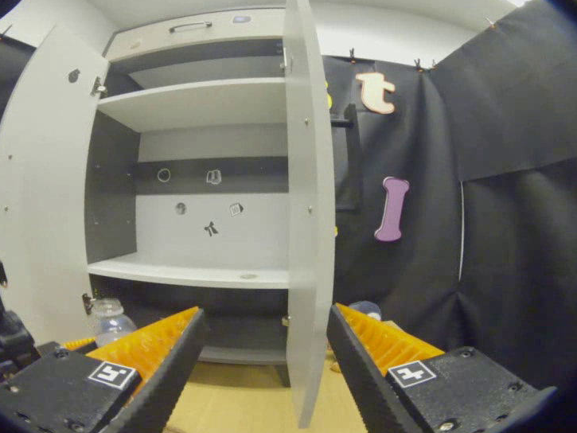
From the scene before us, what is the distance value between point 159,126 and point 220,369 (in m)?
0.823

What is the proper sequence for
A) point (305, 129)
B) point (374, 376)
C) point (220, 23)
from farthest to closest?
point (220, 23) → point (305, 129) → point (374, 376)

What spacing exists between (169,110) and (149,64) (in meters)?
0.177

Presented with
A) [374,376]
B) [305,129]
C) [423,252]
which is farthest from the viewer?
[423,252]

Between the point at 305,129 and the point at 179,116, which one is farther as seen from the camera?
the point at 179,116

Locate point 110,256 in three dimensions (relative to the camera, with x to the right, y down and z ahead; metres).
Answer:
(-0.476, 0.128, 0.559)

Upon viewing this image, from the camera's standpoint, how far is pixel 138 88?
23.30 inches

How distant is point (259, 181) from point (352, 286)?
659 mm

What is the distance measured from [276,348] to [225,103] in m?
0.676

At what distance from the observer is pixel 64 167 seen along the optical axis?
351 mm

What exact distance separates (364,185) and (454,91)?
26.17 inches

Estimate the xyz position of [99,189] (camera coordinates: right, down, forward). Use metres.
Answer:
(-0.462, -0.074, 0.502)

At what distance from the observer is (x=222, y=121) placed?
25.66 inches

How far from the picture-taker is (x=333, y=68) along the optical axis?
98.8 centimetres

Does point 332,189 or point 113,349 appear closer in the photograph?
point 113,349

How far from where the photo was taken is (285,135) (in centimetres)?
71.7

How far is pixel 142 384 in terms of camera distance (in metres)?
0.064

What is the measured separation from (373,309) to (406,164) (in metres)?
0.681

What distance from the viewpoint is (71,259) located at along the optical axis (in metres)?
0.384

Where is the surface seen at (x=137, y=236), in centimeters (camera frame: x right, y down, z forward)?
(-48.5, 7.8, 71.9)

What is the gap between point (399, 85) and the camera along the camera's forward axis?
94.9cm

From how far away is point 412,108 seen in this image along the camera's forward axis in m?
0.952

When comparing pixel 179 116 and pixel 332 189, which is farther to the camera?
pixel 179 116
